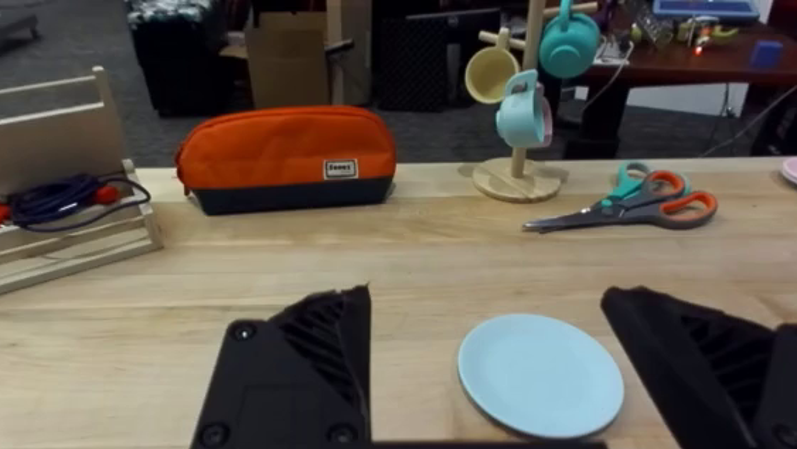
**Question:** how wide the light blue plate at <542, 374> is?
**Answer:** 11.4 centimeters

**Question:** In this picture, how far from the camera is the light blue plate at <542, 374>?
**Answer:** 37.4 centimeters

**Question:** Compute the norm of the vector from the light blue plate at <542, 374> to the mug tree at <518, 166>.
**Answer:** 29.6 centimeters

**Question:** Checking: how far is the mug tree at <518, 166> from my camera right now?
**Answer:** 59.5 centimeters

